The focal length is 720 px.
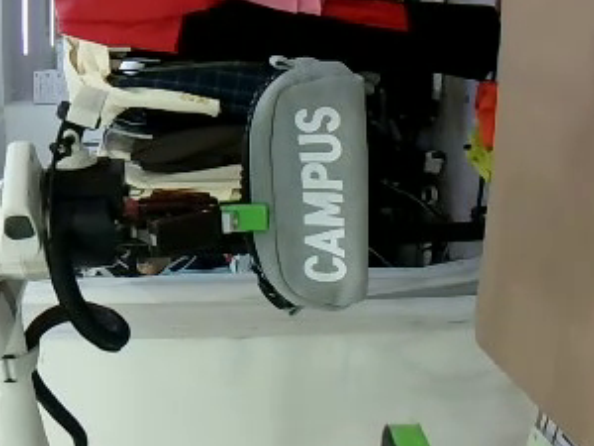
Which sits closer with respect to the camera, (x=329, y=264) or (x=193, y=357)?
(x=329, y=264)

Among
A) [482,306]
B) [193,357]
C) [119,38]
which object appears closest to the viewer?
[482,306]

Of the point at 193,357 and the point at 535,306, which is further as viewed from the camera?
the point at 193,357

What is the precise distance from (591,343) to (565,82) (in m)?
0.287

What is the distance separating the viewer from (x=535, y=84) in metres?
0.831

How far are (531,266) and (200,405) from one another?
4.262 feet

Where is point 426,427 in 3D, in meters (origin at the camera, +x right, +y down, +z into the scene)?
(0.407, 0.612, 2.115)

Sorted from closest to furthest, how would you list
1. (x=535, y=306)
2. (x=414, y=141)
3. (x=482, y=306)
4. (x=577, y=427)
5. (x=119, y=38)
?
(x=577, y=427) → (x=535, y=306) → (x=482, y=306) → (x=119, y=38) → (x=414, y=141)

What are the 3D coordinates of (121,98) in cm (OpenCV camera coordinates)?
(-42.8, -31.2, 172.9)

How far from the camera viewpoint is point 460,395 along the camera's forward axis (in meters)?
2.108

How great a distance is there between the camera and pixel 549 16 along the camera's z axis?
792 mm

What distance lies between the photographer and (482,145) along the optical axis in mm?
2128

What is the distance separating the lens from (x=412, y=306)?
219.4cm

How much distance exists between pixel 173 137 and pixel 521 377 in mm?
1155

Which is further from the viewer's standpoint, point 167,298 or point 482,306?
point 167,298

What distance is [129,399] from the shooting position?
1.895m

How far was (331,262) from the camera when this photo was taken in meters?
0.607

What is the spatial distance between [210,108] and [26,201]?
1277 mm

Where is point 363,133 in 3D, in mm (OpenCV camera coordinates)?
(55, -72, 586)

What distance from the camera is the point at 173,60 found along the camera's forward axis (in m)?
1.735

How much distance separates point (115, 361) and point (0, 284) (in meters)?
1.341

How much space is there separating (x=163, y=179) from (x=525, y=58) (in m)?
1.156

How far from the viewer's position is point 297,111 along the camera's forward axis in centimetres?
57.4
